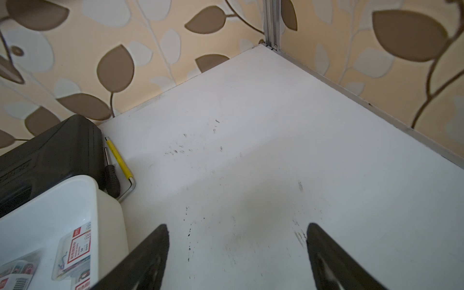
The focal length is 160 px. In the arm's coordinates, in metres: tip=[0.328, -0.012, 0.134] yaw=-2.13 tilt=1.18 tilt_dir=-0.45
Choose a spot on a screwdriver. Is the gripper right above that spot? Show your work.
Screwdriver: at (111, 178)
Going straight down, the gripper lands at: (262, 261)
Error right in the image ≈ -0.260 m
Error up in the image ≈ 0.117 m
Image right, in the arm's axes = (cos(yaw), sin(yaw)) = (cos(-2.13), sin(-2.13)) = (-0.531, -0.848)
Image up, in the arm's axes = (-sin(yaw), cos(yaw)) = (0.848, -0.531)
Move = error right × image right + error up × image up = -0.260 × (-0.531, -0.848) + 0.117 × (0.848, -0.531) = (0.237, 0.158) m
Goal = tip + move = (0.328, -0.012) + (0.237, 0.158) = (0.565, 0.146) m
Distance to move = √(0.237² + 0.158²) = 0.285 m
Lined up (within 0.02 m)? 0.285 ≥ 0.02, so no
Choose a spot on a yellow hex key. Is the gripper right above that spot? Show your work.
Yellow hex key: at (118, 156)
Going straight down, the gripper lands at: (262, 261)
Error right in the image ≈ -0.278 m
Error up in the image ≈ 0.168 m
Image right, in the arm's axes = (cos(yaw), sin(yaw)) = (cos(-2.13), sin(-2.13)) = (-0.531, -0.848)
Image up, in the arm's axes = (-sin(yaw), cos(yaw)) = (0.848, -0.531)
Move = error right × image right + error up × image up = -0.278 × (-0.531, -0.848) + 0.168 × (0.848, -0.531) = (0.290, 0.147) m
Goal = tip + move = (0.328, -0.012) + (0.290, 0.147) = (0.618, 0.135) m
Distance to move = √(0.290² + 0.147²) = 0.325 m
Lined up (within 0.02 m)? 0.325 ≥ 0.02, so no
